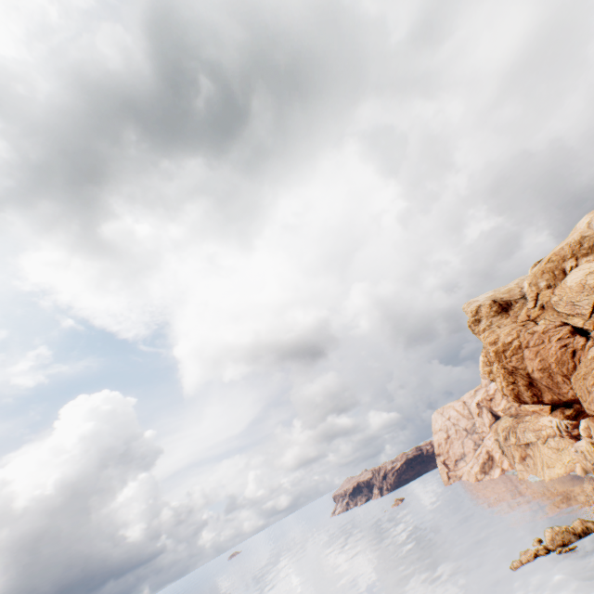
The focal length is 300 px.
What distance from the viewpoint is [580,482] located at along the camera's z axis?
233 feet

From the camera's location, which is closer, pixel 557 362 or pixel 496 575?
pixel 557 362

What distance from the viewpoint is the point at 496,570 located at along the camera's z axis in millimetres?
56031

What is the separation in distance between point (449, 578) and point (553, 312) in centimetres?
5832

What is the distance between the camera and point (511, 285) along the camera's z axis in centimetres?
6488

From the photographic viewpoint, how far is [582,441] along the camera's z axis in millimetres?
73000

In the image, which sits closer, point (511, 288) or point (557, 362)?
point (557, 362)

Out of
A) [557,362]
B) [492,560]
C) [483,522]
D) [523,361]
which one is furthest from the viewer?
[483,522]

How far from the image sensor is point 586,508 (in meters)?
59.8

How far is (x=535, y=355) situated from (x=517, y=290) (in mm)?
20872

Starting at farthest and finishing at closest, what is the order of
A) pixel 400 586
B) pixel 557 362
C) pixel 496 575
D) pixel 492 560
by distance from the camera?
pixel 400 586 → pixel 492 560 → pixel 496 575 → pixel 557 362

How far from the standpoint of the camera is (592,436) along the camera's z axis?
70125 mm

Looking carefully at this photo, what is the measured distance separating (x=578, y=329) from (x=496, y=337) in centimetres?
1370

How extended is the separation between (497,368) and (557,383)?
10.6 meters

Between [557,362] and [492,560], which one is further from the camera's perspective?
[492,560]

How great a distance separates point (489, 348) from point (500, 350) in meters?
5.92

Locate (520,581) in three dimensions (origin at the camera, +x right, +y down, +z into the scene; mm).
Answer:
(37414, 47681, 49781)

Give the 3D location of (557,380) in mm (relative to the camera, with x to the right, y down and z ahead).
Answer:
(38706, 12350, 44156)

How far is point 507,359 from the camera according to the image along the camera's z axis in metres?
50.4

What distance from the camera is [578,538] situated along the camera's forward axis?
5194 cm

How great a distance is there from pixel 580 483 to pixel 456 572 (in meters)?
37.5

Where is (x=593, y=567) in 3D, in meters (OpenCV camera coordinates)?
(44.31, 40.42, 44.38)

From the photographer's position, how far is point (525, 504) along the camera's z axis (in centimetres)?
7500
